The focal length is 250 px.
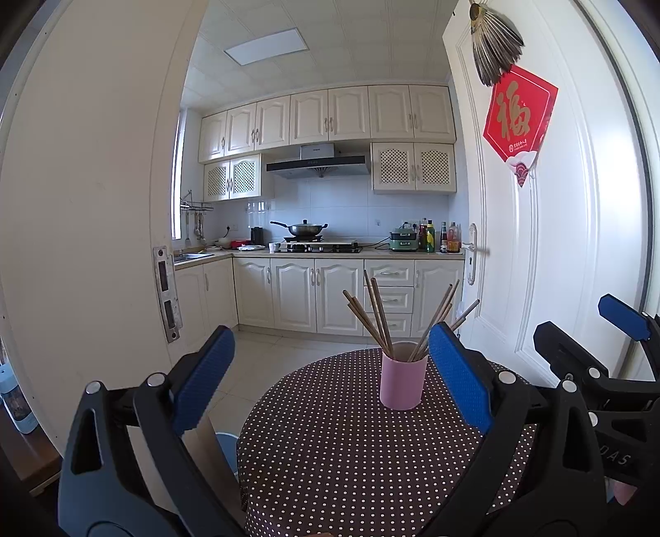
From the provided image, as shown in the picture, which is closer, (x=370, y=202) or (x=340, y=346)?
(x=340, y=346)

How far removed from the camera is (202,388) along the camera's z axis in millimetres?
79

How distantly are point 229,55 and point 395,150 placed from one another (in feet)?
5.389

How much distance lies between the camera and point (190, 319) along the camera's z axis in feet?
5.517

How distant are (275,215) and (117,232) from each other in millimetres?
2524

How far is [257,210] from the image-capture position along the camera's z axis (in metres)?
2.730

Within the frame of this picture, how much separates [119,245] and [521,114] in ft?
3.040

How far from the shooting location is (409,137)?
199.5 cm

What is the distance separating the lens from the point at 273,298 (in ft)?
7.365

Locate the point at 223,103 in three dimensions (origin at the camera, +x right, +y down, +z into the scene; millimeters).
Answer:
(-1148, -1622, 2178)

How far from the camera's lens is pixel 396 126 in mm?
1998

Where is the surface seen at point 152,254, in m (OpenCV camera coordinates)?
(-0.245, -0.004, 0.288)

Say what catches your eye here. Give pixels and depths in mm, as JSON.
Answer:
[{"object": "cup", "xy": [402, 379], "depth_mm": 387}]

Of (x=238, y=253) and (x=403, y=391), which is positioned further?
(x=238, y=253)

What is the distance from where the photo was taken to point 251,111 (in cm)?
223.4

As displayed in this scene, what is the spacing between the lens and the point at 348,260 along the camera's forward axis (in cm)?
205.8

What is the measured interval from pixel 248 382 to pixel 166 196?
1.518 meters

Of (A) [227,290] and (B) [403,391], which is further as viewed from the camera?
(A) [227,290]
